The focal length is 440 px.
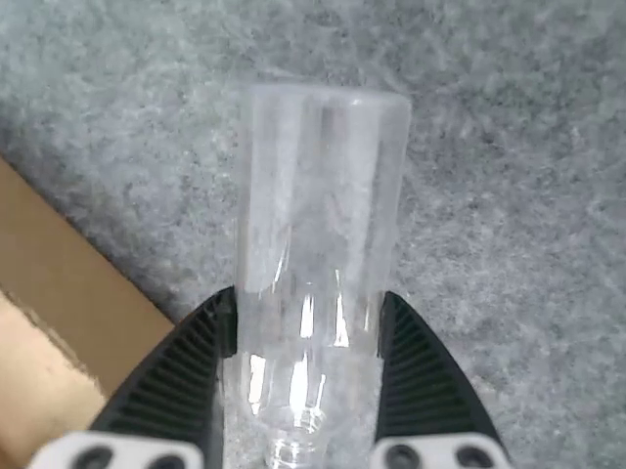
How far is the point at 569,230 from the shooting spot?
0.477 feet

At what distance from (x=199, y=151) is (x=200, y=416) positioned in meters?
0.115

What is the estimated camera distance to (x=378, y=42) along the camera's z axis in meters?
0.149

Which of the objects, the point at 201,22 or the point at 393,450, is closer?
the point at 393,450

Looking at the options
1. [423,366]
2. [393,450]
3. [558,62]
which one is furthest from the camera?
[558,62]

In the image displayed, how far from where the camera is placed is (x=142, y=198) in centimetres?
18.8

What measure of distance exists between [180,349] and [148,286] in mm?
104

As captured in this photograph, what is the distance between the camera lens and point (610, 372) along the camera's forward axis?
151 millimetres

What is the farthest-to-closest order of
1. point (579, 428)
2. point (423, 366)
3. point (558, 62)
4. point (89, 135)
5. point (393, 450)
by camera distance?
point (89, 135) > point (579, 428) > point (558, 62) > point (423, 366) > point (393, 450)

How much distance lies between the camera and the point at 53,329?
0.149 meters

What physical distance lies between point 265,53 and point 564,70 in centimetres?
10.0

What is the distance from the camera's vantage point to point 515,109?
0.467 feet

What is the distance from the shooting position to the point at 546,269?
0.491 ft

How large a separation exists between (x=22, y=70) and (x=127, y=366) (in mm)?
137

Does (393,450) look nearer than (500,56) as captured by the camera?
Yes

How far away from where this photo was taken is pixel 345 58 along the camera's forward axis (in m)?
0.153

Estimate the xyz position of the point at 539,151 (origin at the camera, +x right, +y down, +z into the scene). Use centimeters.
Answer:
(7.0, -2.7, 14.3)

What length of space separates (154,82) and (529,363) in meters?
0.177

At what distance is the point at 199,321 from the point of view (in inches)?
4.45

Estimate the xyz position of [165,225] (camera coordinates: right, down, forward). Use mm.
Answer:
(-67, -4, 187)

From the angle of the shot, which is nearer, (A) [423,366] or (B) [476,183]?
(A) [423,366]

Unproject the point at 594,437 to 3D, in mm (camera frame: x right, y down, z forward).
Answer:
(97, 72, 157)

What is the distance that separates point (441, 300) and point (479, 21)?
0.094 metres
